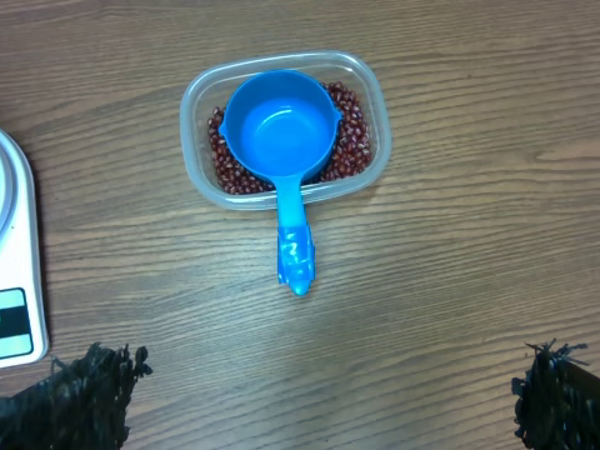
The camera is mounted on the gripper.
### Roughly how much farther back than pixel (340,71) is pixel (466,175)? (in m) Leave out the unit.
0.051

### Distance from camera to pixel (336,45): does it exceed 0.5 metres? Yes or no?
no

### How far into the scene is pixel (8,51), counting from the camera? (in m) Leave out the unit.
0.402

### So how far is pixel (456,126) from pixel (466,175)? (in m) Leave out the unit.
0.051

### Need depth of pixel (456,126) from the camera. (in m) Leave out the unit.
0.394

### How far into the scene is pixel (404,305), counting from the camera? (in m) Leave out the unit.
0.371

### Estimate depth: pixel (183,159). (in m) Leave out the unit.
0.388

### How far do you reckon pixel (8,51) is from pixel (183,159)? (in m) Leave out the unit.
0.195

